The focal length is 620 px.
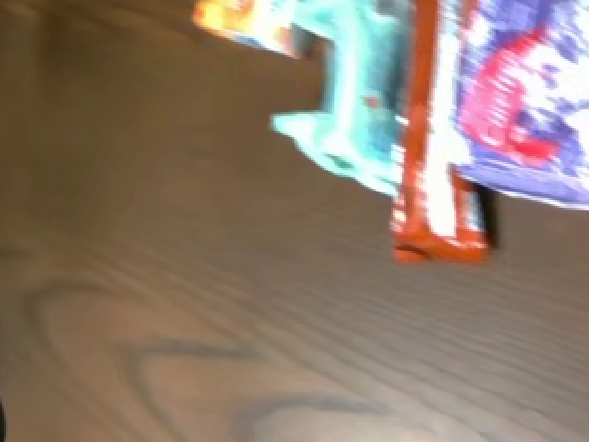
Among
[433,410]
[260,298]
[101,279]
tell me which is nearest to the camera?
[433,410]

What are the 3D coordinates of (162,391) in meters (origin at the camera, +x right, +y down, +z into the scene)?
(-0.084, 0.108, 0.403)

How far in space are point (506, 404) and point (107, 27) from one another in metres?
0.376

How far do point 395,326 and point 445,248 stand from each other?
0.179 ft

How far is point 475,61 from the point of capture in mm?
262

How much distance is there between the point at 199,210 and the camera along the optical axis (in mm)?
402

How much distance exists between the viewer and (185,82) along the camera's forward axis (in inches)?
16.47

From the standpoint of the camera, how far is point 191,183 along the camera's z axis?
408 mm

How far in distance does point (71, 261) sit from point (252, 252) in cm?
15.9

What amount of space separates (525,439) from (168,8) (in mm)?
351

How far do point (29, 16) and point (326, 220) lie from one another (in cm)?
33.7

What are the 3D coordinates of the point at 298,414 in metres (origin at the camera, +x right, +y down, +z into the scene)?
(0.002, 0.107, 0.353)

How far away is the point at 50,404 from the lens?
0.451 meters

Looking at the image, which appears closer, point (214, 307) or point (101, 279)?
point (214, 307)

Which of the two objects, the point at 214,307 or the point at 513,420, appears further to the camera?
the point at 214,307

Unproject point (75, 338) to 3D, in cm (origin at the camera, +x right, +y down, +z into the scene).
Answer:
(-15.6, 8.3, 44.6)

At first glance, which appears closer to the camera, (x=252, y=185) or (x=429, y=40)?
(x=429, y=40)

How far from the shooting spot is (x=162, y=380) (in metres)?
0.403

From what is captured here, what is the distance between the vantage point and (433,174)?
11.65 inches

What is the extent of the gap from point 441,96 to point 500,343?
0.403 feet

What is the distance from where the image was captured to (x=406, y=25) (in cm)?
31.0

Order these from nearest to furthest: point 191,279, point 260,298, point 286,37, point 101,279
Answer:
point 286,37
point 260,298
point 191,279
point 101,279

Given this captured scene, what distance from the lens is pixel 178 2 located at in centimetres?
43.0
